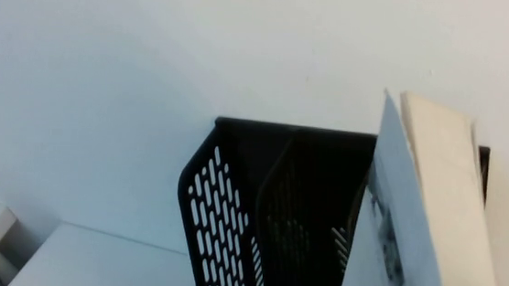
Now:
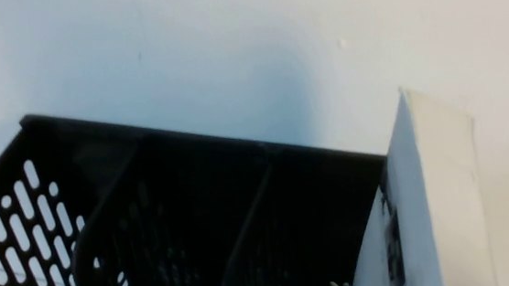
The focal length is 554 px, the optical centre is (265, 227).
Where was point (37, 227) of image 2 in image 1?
[216, 191]
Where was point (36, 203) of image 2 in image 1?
[217, 175]
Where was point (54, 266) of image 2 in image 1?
[220, 221]
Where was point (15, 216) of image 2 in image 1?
[206, 181]
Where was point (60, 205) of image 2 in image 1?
[228, 179]
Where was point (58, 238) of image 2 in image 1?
[225, 201]
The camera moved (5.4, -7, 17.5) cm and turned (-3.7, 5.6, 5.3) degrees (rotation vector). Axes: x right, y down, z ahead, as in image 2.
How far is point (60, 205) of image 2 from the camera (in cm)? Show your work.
In image 1: (228, 179)
Lens distortion: small
Without the rotation = (228, 179) rotated by (3.7, -5.6, -5.3) degrees = (167, 148)
Parallax in x = 167 - 60 = 107 px
Pixels from centre = 167 - 265 = -98 px
Depth = (focal length × move right - pixels from centre × move ahead) / parallax = (554 × 5.4 - (-98) × 17.5) / 107 = (2991.6 - (-1715)) / 107 = 4706.6 / 107 = 44.0 cm
